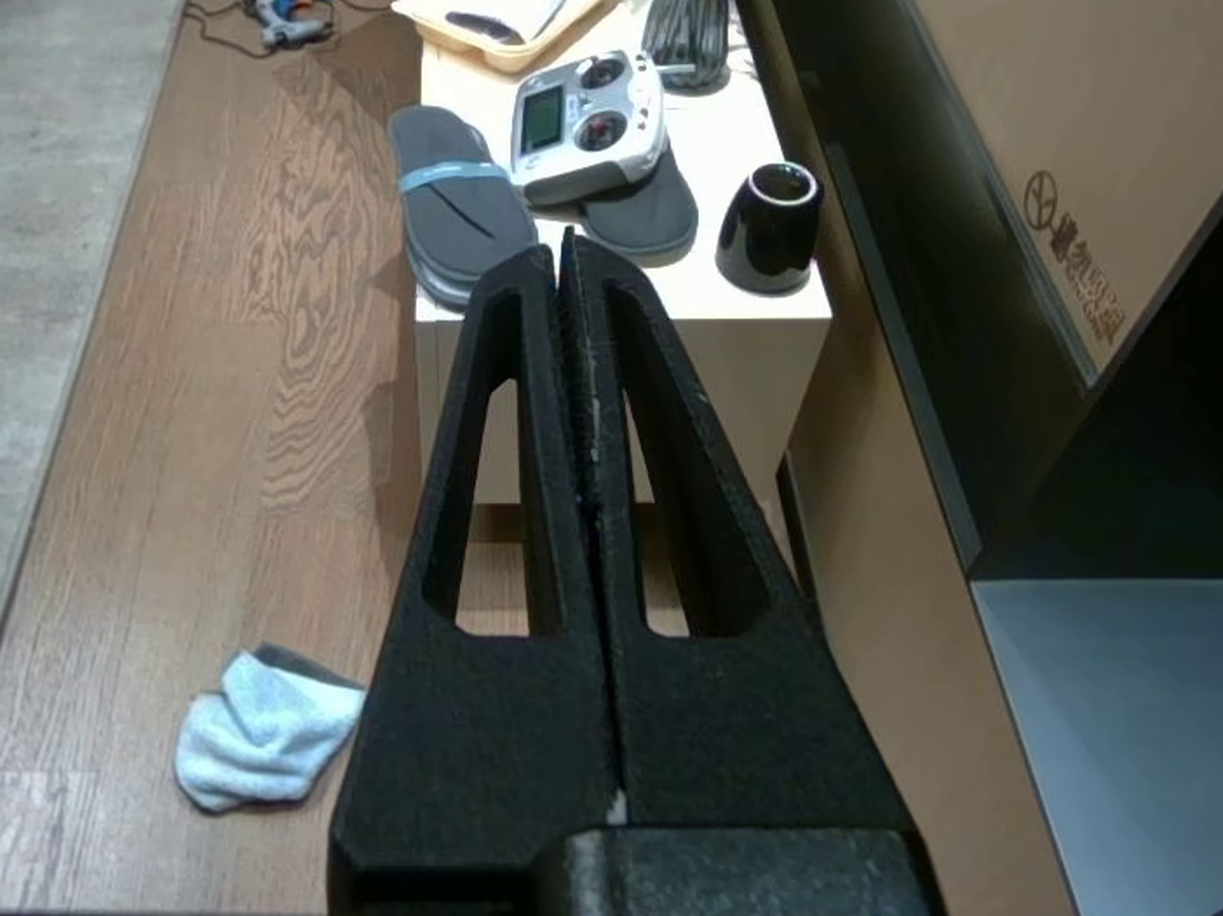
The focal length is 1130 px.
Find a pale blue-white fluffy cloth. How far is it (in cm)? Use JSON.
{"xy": [267, 725], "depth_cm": 110.7}
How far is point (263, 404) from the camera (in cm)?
144.4
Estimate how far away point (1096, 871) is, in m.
0.708
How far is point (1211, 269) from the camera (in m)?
0.678
